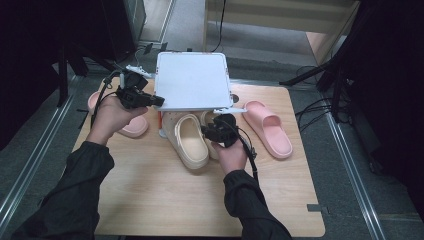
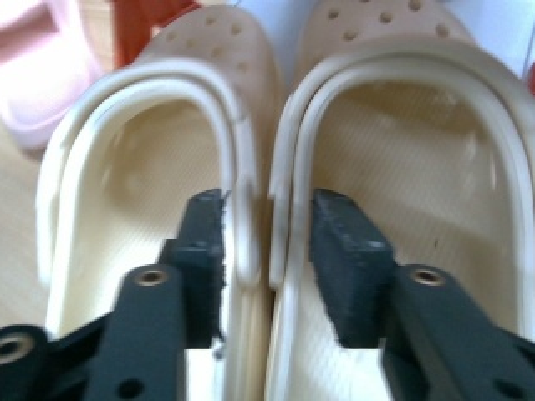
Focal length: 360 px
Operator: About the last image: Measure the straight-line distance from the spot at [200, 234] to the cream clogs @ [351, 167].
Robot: About 74 millimetres.
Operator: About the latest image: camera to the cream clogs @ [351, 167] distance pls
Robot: About 137 millimetres.
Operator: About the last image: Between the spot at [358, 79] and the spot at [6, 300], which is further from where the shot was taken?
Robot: The spot at [6, 300].
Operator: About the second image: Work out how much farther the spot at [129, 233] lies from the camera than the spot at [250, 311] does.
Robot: About 57 millimetres.
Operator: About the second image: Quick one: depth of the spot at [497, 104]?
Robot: About 98 millimetres.
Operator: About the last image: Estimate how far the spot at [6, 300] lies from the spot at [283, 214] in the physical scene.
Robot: About 213 millimetres.
